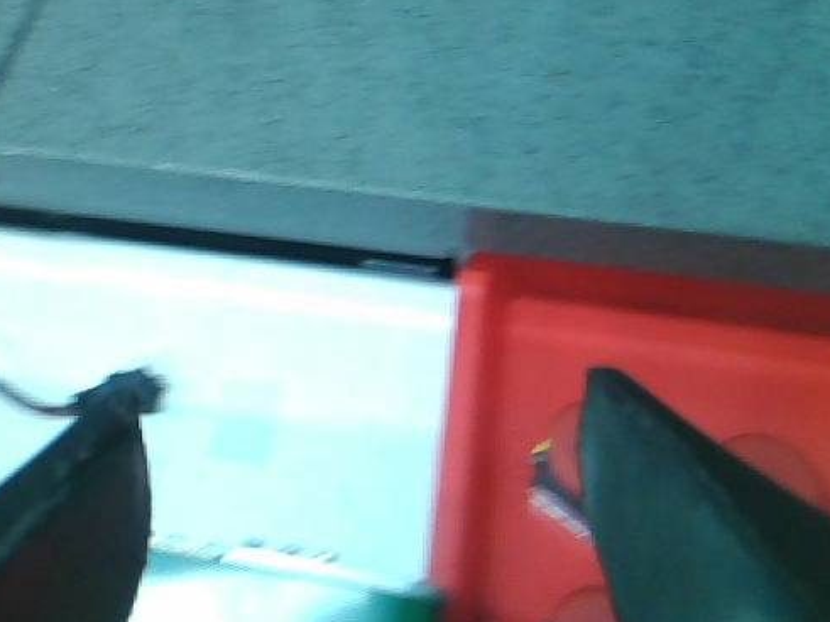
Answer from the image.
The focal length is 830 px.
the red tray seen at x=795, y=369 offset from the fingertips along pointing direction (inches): 10
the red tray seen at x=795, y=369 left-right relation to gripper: right
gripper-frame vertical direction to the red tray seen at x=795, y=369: down
